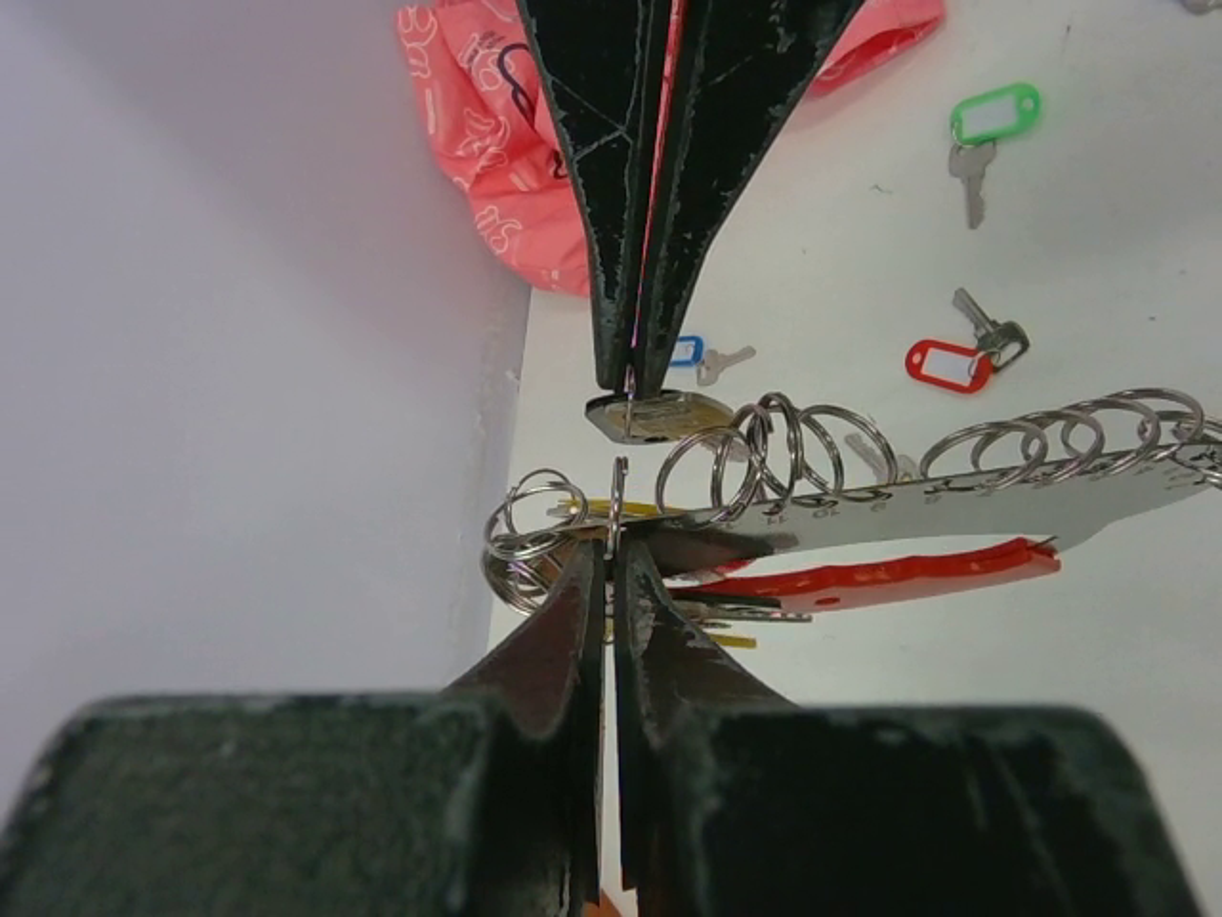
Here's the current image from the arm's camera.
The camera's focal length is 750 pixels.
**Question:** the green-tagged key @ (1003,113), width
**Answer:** About 25 millimeters.

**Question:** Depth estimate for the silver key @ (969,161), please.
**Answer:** Estimated at 390 millimeters.

